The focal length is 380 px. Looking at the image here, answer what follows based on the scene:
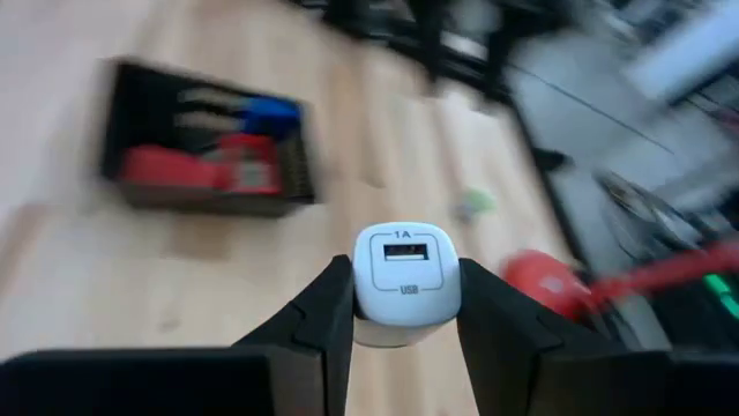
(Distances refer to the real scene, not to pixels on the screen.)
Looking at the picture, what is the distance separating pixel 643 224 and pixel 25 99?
13.244 ft

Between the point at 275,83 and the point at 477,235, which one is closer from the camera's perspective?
the point at 275,83

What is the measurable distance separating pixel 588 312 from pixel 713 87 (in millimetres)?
4857

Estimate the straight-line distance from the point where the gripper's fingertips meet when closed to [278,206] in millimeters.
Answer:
205

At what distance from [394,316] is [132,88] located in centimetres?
28.5

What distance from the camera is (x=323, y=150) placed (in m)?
0.408

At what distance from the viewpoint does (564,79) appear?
4.200m

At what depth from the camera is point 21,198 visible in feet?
0.793

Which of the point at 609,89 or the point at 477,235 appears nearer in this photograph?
the point at 477,235

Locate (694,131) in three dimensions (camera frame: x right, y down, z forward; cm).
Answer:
(327.3, -79.7, 373.6)

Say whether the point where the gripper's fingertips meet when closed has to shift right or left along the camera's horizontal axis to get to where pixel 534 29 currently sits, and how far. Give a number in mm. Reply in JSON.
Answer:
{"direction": "right", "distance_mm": 104}

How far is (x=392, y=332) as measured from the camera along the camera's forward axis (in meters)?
0.094

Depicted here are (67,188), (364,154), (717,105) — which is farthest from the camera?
(717,105)

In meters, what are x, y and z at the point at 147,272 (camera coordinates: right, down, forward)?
(-0.153, 0.043, 0.257)

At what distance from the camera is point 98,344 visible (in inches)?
8.79

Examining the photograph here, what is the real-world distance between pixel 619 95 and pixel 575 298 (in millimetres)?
5407

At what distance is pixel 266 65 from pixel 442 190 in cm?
26.1

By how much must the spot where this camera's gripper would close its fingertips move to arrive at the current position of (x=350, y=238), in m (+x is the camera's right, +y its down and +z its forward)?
(-0.029, 0.009, 0.254)

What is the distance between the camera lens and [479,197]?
466mm

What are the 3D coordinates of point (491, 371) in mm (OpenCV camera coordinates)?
(26, 34, 78)

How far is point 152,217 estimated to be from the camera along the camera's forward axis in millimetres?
278

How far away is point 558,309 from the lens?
42.9 centimetres

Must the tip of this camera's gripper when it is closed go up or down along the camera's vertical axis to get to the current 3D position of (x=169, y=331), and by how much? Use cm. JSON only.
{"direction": "down", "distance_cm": 6.1}

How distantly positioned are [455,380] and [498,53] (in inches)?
10.92

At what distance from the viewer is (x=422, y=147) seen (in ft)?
1.662

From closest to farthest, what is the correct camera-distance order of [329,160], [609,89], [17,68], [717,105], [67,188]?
[67,188] → [17,68] → [329,160] → [717,105] → [609,89]
